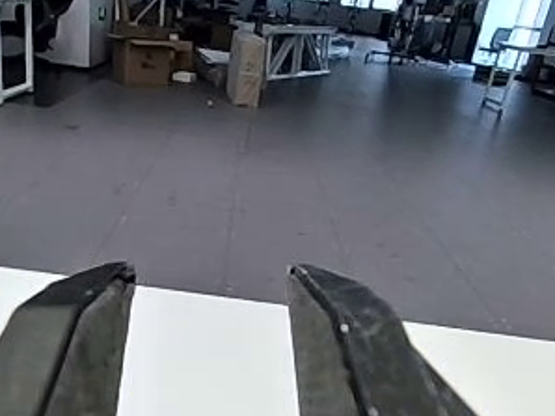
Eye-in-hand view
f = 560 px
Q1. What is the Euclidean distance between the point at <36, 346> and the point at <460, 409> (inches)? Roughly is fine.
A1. Around 2 in.

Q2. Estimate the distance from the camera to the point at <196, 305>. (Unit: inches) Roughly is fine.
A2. Roughly 17 in.

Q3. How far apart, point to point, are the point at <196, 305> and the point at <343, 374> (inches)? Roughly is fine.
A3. Around 15 in.

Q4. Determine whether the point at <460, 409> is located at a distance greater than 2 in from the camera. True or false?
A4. True.

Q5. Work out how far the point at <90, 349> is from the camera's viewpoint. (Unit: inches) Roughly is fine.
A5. I'd say 3 in.

